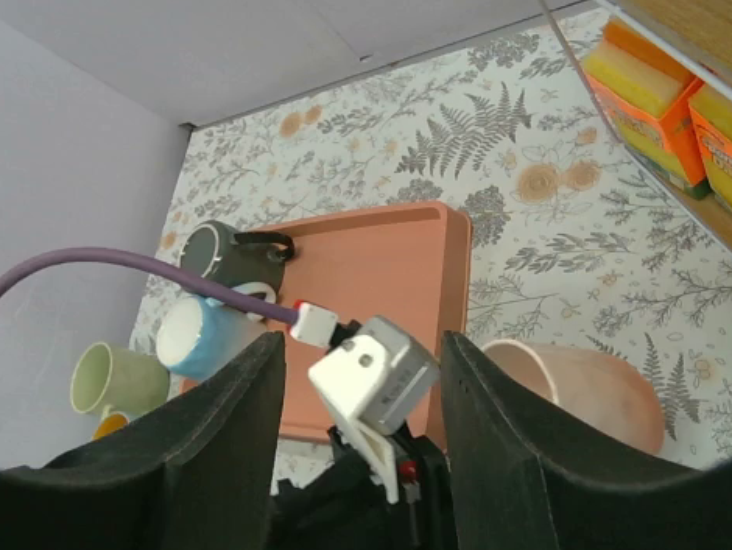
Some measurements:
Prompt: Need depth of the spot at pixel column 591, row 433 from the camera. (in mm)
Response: ~86 millimeters

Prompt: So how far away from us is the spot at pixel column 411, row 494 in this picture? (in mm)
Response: ~275 millimeters

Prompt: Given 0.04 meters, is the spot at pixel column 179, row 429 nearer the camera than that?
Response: No

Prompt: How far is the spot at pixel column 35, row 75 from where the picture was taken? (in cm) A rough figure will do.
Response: ~85 centimeters

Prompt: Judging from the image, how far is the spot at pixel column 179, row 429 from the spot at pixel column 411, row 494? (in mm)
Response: ~208 millimeters

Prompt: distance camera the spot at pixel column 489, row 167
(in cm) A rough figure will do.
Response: ~59 centimeters

